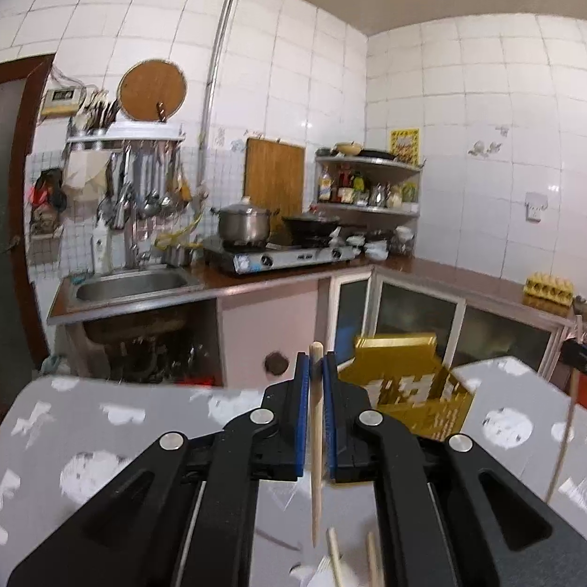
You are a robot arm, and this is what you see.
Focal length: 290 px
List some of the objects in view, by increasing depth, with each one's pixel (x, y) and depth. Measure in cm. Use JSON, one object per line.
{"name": "yellow egg tray", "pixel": [404, 377], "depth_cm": 34.2}
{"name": "metal sink", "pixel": [121, 286], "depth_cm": 93.5}
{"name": "round wooden board", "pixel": [150, 83], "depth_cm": 97.9}
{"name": "white bottle", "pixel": [100, 238], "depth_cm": 103.1}
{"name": "yellow egg tray", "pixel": [559, 291], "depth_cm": 107.3}
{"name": "gas stove", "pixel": [235, 259], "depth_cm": 109.0}
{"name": "metal ladle", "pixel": [149, 206], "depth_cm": 113.1}
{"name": "stainless steel pot", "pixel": [243, 222], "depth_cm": 120.6}
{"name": "metal ladle", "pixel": [171, 202], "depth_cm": 122.5}
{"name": "stainless steel pot", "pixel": [177, 256], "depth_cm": 127.2}
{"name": "wooden cutting board", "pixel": [274, 170], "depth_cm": 164.3}

